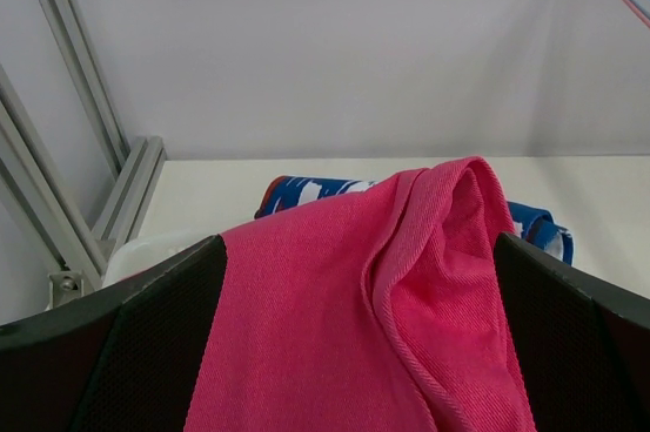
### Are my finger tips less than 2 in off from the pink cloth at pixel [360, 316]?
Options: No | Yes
No

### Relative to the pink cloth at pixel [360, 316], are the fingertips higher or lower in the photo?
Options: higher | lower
higher

